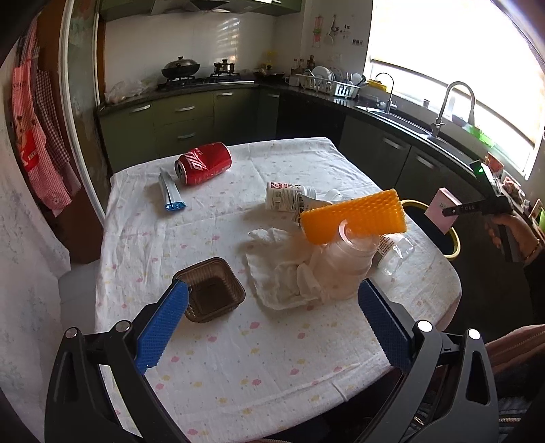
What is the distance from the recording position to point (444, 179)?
25.48 inches

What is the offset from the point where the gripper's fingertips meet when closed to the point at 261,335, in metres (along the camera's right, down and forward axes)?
(-0.010, 0.088, 0.079)

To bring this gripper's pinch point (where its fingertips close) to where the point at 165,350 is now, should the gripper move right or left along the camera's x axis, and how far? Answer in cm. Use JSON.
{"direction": "left", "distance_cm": 11.5}

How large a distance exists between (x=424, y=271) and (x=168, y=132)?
1.624 m

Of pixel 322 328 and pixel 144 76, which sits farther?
pixel 144 76

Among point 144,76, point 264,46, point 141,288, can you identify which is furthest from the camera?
point 264,46

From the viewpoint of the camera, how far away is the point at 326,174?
1.585 feet

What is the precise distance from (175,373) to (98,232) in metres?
1.138

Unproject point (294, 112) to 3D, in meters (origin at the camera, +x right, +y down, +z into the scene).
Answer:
(0.162, -0.763, 1.279)

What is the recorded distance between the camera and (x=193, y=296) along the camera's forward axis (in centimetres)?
23.4

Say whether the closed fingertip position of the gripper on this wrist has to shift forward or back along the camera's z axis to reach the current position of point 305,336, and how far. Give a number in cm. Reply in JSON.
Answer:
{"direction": "forward", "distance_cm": 8.0}

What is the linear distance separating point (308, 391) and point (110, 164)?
168.4 cm

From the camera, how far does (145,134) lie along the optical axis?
120.9 centimetres

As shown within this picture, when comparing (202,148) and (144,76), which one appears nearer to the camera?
(202,148)

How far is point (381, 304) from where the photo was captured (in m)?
0.081

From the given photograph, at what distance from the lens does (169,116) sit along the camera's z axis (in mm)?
1233

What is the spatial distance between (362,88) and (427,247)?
149.3 centimetres

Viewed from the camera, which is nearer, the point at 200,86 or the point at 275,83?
the point at 200,86

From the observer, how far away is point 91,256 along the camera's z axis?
953 mm

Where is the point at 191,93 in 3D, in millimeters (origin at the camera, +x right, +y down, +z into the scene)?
(-564, -938, 1215)

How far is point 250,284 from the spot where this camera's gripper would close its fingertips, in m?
0.136

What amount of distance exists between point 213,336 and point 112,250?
0.703ft

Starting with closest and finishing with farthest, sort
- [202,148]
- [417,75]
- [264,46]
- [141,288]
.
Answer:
[141,288], [202,148], [417,75], [264,46]

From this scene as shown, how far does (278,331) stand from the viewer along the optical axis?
0.214 metres

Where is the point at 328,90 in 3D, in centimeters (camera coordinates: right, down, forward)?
(41.4, -95.5, 123.1)

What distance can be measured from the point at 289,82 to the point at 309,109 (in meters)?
0.585

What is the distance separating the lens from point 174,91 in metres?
1.138
